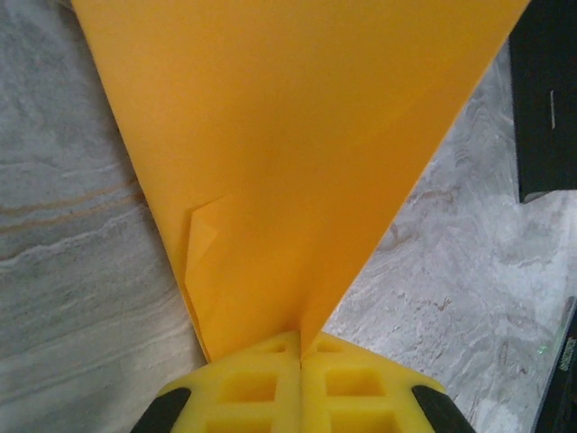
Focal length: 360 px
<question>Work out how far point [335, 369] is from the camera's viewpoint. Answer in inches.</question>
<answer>2.8 inches</answer>
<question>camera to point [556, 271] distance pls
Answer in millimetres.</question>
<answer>305 millimetres</answer>
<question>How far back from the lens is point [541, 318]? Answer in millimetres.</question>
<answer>269 millimetres</answer>
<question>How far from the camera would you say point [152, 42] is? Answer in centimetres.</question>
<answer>7.6 centimetres</answer>
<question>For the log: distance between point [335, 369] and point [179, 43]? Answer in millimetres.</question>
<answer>79 millimetres</answer>
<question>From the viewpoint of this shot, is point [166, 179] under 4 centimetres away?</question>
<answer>no</answer>
